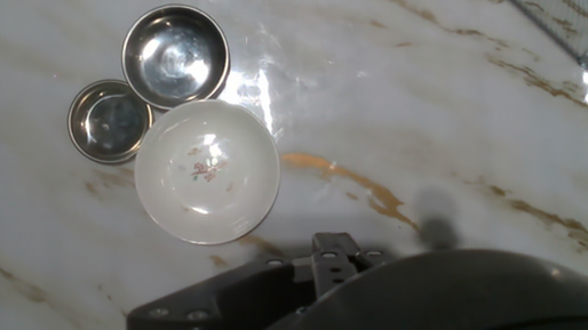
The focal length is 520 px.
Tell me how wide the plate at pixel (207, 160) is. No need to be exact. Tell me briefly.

Maybe 10 cm.

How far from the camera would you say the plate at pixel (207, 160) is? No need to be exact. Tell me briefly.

38 cm, roughly.

